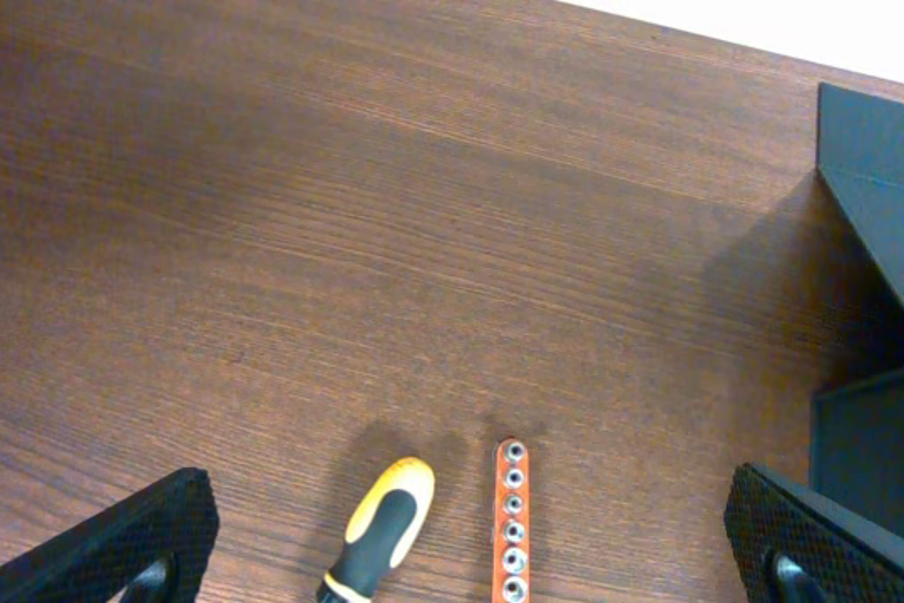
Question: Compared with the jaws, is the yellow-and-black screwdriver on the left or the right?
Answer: left

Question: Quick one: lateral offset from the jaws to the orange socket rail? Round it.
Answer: right: 2 cm

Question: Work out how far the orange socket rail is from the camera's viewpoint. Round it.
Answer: 27 cm

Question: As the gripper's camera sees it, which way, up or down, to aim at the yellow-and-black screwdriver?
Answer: down

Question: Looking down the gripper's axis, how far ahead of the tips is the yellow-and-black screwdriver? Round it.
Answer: 11 cm

